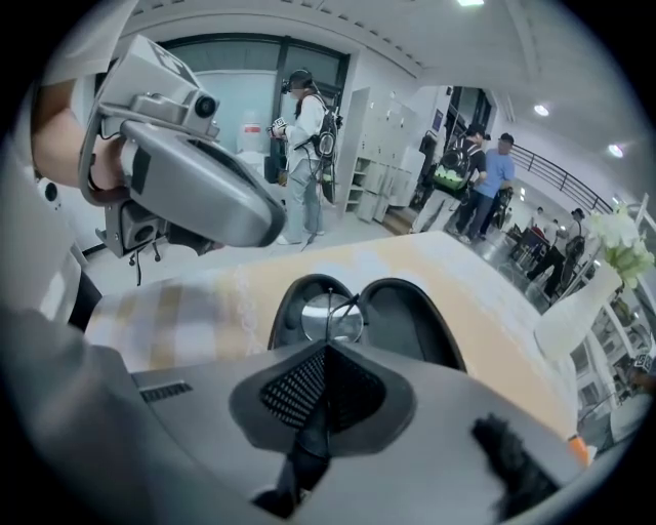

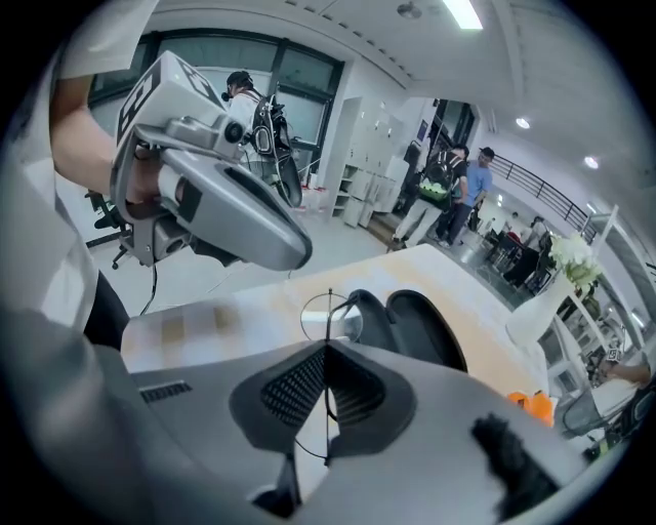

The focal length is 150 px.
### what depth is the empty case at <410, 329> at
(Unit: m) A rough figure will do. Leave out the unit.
0.20

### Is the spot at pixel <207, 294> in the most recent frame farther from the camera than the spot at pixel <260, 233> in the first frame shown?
yes

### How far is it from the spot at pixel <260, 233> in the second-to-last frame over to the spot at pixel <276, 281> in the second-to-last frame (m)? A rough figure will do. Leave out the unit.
0.13

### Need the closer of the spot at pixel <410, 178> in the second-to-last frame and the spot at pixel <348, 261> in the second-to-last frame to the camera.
spot at pixel <348, 261> in the second-to-last frame

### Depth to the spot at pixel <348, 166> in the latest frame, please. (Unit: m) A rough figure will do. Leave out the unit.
1.97

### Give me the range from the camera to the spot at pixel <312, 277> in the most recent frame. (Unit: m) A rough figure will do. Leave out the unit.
0.26

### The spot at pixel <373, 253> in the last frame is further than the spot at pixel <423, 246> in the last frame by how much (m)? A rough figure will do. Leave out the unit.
1.54

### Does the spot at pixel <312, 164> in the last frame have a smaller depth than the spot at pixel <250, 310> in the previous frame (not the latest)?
no

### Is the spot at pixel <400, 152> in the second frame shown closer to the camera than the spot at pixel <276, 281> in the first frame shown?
no

